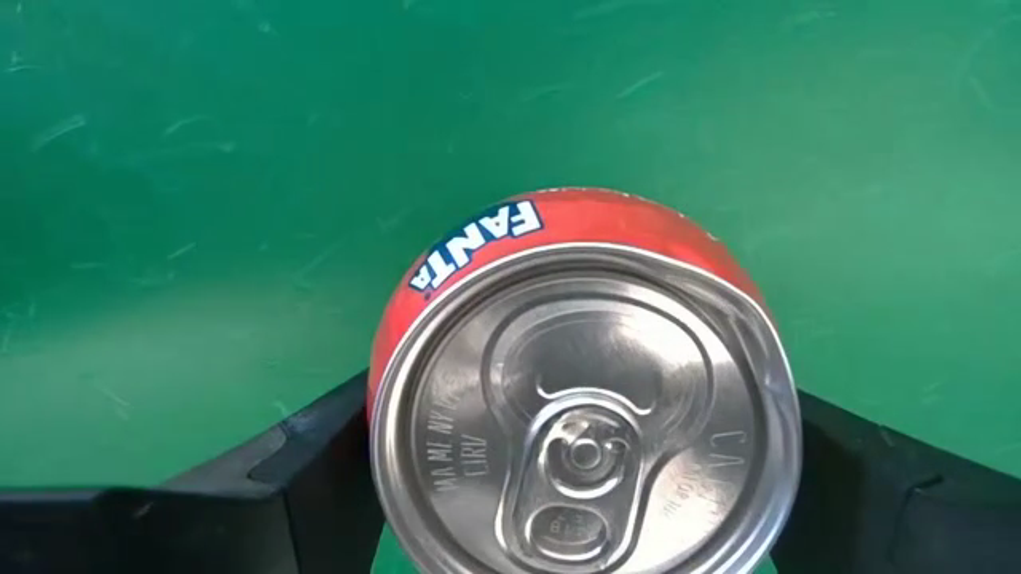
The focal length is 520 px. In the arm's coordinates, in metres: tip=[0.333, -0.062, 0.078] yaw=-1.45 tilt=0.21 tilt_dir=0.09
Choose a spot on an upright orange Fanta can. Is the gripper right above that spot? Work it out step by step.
Upright orange Fanta can: pixel (583, 405)
Where the gripper would land: (563, 382)
Gap right in the image ≈ -0.002 m
Gap up in the image ≈ 0.010 m, after correcting for the viewing angle (in raw pixels, the point is below the landing spot)
Image right, in the arm's axes = (cos(yaw), sin(yaw)) = (cos(-1.45), sin(-1.45)) = (0.121, -0.993)
Image up, in the arm's axes = (-sin(yaw), cos(yaw)) = (0.993, 0.121)
Move = gap right * image right + gap up * image up = -0.002 * (0.121, -0.993) + 0.010 * (0.993, 0.121) = (0.010, 0.003) m
Goal = tip + move = (0.333, -0.062) + (0.010, 0.003) = (0.343, -0.059) m
Distance to move = sqrt(0.010^2 + 0.003^2) = 0.010 m
Lined up (within 0.02 m)? 0.010 < 0.02, so yes
